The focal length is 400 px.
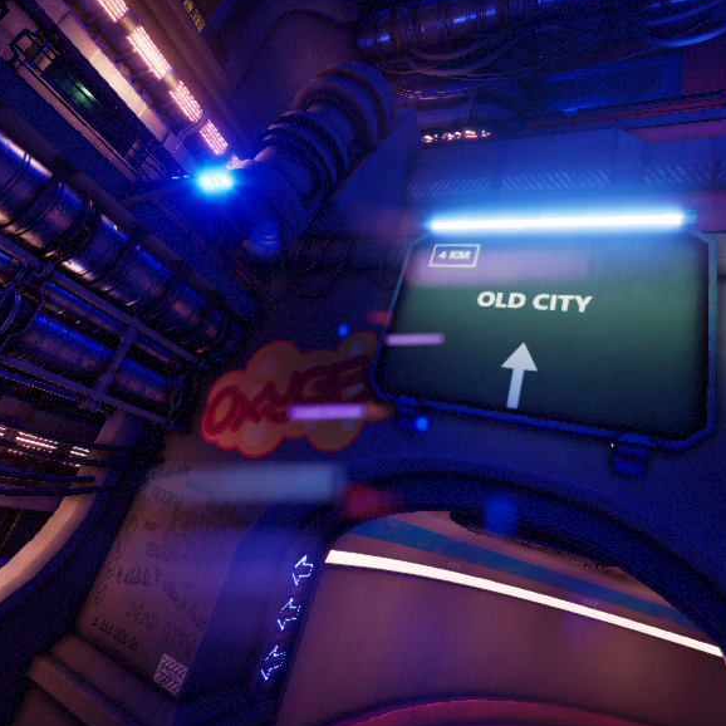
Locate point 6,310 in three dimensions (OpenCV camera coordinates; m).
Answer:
(-7.83, -1.13, 9.17)

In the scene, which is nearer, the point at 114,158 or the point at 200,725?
the point at 200,725

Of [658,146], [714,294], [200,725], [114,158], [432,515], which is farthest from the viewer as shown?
[432,515]

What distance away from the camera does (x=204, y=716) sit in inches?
405

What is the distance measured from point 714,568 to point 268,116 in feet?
94.3

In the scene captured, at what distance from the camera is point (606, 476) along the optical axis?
863cm

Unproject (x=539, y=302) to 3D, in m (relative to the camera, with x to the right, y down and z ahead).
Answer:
(4.61, -1.57, 10.34)

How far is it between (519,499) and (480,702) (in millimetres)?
23465

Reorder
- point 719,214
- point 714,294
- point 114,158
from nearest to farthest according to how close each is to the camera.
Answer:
1. point 714,294
2. point 719,214
3. point 114,158

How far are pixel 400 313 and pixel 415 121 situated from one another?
10.6 m

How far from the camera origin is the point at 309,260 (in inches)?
587

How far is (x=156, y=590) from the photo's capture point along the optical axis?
1152cm

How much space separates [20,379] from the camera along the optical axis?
407 inches

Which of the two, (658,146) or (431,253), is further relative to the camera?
(658,146)

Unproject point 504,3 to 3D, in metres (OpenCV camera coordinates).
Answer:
(9.53, -24.10, 27.14)

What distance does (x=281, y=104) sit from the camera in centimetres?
2591

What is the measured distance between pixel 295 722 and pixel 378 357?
15462 mm

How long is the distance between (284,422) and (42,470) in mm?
8928

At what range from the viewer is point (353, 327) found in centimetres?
1308

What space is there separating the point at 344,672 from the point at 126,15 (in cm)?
2725

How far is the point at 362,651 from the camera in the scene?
19.5 metres

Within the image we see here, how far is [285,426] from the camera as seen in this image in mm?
12352
